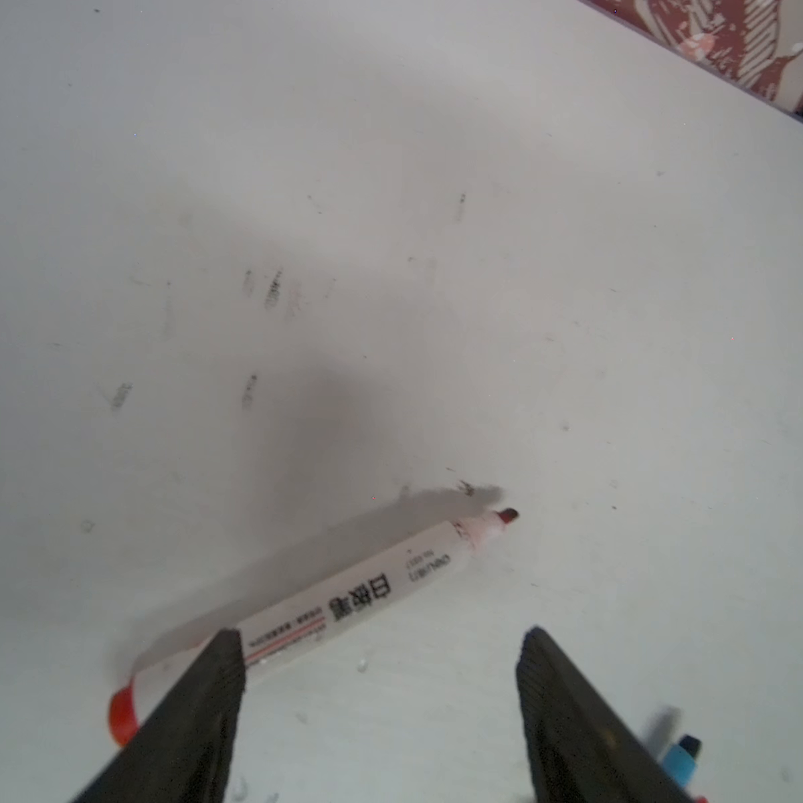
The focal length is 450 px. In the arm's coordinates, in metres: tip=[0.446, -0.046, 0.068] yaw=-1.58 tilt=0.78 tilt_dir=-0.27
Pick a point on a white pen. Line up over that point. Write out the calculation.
White pen: pixel (316, 614)
Spot straight below the gripper: (338, 618)
Gap right in the picture ≈ -0.006 m
Gap up in the picture ≈ 0.001 m
Picture right, in the arm's axes = (cos(yaw), sin(yaw)) = (cos(-1.58), sin(-1.58)) = (-0.009, -1.000)
Picture up, in the arm's axes = (-sin(yaw), cos(yaw)) = (1.000, -0.009)
Move = gap right × picture right + gap up × picture up = -0.006 × (-0.009, -1.000) + 0.001 × (1.000, -0.009) = (0.001, 0.006) m
New position = tip + move = (0.446, -0.046) + (0.001, 0.006) = (0.447, -0.040) m
Distance to move = √(0.001² + 0.006²) = 0.006 m
Lined up to begin with (within 0.02 m)? 0.006 < 0.02, so yes
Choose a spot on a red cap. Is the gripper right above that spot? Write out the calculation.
Red cap: pixel (120, 715)
Spot straight below the gripper: (338, 618)
Gap right in the picture ≈ -0.057 m
Gap up in the picture ≈ -0.020 m
Picture right, in the arm's axes = (cos(yaw), sin(yaw)) = (cos(-1.58), sin(-1.58)) = (-0.009, -1.000)
Picture up, in the arm's axes = (-sin(yaw), cos(yaw)) = (1.000, -0.009)
Move = gap right × picture right + gap up × picture up = -0.057 × (-0.009, -1.000) + (-0.020) × (1.000, -0.009) = (-0.019, 0.057) m
New position = tip + move = (0.446, -0.046) + (-0.019, 0.057) = (0.427, 0.011) m
Distance to move = √((-0.019)² + 0.057²) = 0.060 m
Lined up (within 0.02 m)? 0.060 ≥ 0.02, so no
